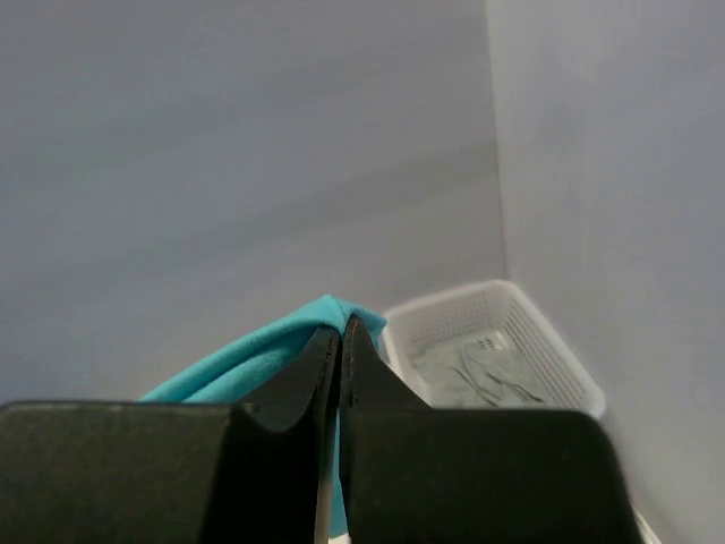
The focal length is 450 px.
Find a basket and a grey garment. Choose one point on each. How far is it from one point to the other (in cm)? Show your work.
Basket: pixel (492, 311), depth ≈ 87.5 cm
Grey garment: pixel (477, 371), depth ≈ 79.6 cm
Difference across the image ≈ 11.3 cm
Depth difference = 87.5 − 79.6 = 7.9 cm
Distance = √(difference across the image² + depth difference²) = √(11.3² + 7.9²) = 13.8 cm
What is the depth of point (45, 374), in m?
0.795
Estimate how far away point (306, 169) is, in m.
0.692
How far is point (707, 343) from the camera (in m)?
0.396
